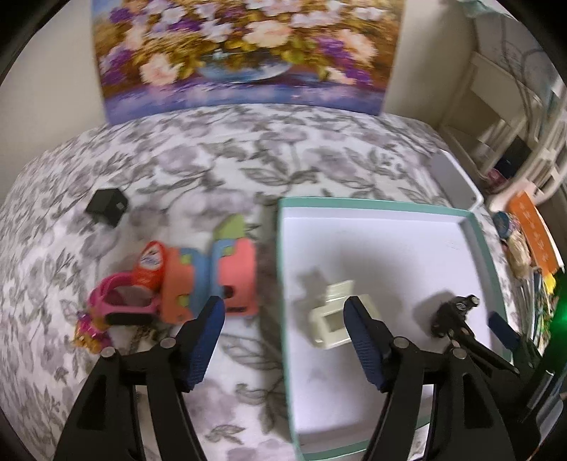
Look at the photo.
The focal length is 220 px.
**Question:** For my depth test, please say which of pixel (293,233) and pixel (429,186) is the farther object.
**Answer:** Pixel (429,186)

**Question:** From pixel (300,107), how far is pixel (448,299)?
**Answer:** 0.390m

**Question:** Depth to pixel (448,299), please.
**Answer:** 0.197m

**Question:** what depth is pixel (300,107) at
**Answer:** 0.350m

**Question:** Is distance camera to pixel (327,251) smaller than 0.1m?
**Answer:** No

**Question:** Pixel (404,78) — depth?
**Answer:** 0.344m

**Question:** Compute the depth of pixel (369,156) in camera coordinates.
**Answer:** 0.295m

